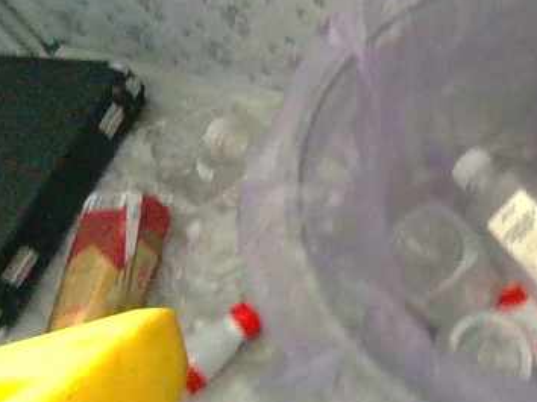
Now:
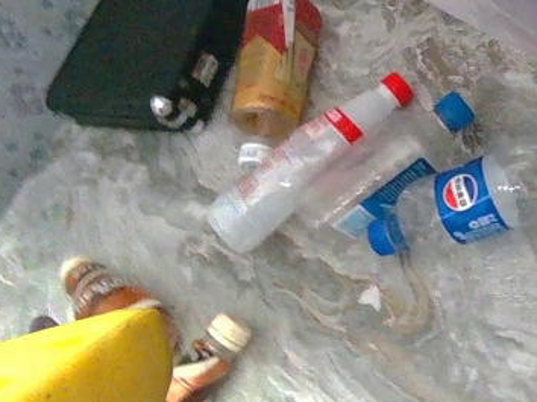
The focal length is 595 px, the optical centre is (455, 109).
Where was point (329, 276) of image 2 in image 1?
out of view
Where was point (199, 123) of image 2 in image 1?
[1, 330]
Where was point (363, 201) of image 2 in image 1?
out of view
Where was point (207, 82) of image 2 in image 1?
[18, 282]
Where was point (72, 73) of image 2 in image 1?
out of view
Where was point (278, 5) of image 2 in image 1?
[122, 210]
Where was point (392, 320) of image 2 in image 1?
out of view
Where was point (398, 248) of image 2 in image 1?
out of view
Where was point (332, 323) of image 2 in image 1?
out of view
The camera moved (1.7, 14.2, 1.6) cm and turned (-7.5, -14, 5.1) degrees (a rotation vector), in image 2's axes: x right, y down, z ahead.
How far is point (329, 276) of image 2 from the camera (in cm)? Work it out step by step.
Match in image 1: out of view, so can't triangulate
Depth: about 49.5 cm
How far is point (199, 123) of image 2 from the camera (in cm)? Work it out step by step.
Match in image 1: (1, 330)
Lens distortion: too large to triangulate
Depth: about 63.0 cm
